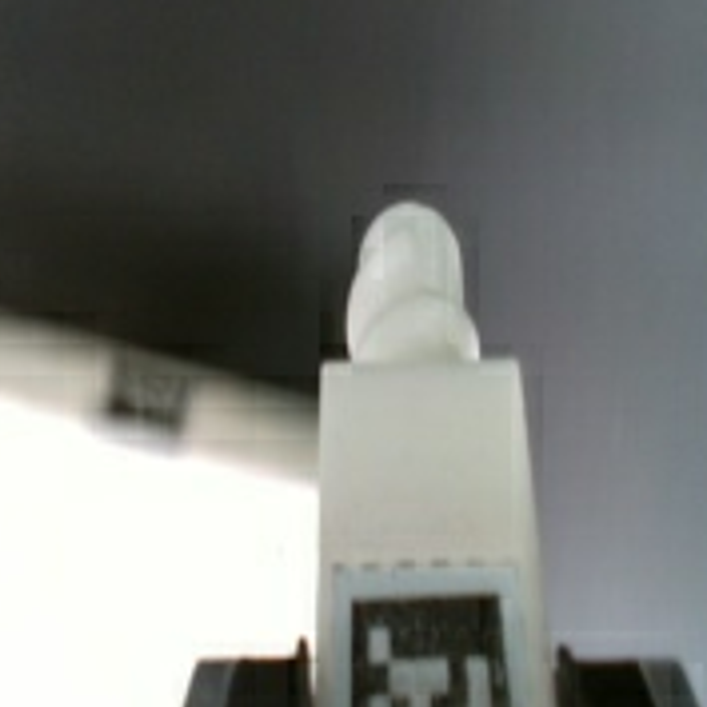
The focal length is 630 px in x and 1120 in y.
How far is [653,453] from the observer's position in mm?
186

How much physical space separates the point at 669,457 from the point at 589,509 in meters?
0.025

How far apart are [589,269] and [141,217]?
0.416 ft

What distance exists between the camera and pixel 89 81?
0.175 m

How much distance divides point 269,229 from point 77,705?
99 mm

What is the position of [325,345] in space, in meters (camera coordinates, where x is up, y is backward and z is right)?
(0.001, -0.184, -0.008)

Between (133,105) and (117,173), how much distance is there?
0.012m

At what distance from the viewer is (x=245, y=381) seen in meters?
0.187

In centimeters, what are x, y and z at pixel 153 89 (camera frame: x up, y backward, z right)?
(4.0, -17.5, -5.4)

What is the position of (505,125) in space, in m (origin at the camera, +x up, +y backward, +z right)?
(0.036, -0.173, 0.042)

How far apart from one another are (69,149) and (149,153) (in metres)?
0.021

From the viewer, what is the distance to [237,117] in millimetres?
175

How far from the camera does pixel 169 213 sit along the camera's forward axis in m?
0.180

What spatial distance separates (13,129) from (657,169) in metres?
0.177

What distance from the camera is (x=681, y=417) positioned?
7.27 inches

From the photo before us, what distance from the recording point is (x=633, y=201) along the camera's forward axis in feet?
0.575

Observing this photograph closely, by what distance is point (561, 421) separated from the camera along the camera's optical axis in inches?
7.32

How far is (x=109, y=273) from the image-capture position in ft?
0.599
